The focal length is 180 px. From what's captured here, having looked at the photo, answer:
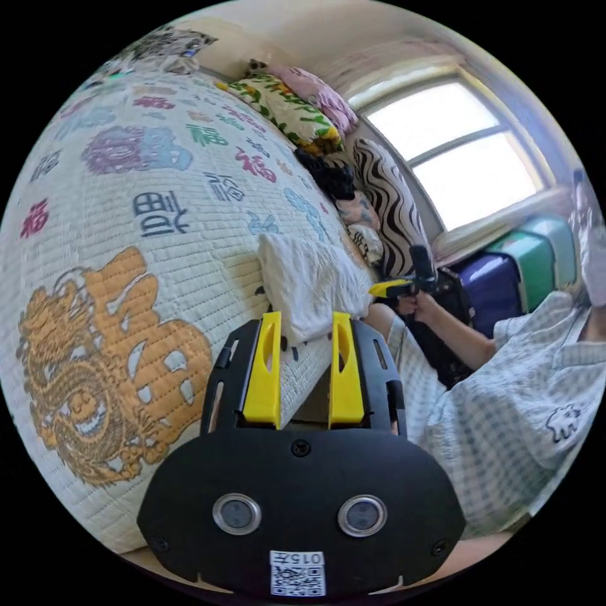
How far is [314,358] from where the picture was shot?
0.243m

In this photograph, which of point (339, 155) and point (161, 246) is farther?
point (339, 155)

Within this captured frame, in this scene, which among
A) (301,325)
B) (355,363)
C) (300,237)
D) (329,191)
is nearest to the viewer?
(355,363)

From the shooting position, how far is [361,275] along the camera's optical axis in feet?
1.753

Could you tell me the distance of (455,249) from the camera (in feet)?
2.717

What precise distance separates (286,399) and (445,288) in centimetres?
79.9

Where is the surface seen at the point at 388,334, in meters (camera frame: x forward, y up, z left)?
(0.415, -0.061, -0.209)

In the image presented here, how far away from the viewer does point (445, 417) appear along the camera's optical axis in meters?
0.173

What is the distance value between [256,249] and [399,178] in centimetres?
98.9

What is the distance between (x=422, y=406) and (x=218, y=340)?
330 millimetres

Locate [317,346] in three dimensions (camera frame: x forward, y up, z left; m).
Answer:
(0.253, -0.053, -0.017)

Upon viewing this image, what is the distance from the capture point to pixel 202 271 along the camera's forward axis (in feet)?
0.511

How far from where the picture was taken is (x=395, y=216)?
0.671 metres

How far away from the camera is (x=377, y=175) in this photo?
0.713m

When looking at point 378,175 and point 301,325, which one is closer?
point 301,325

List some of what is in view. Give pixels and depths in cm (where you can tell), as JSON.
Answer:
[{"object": "striped cushion", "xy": [388, 202], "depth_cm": 68.5}, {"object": "white t-shirt", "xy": [307, 281], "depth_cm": 22.2}, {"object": "printed bed cover", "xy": [126, 208]}, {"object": "black garment", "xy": [325, 173], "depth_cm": 63.1}]

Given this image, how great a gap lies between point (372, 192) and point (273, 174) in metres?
0.642

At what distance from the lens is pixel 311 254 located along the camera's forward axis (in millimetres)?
233
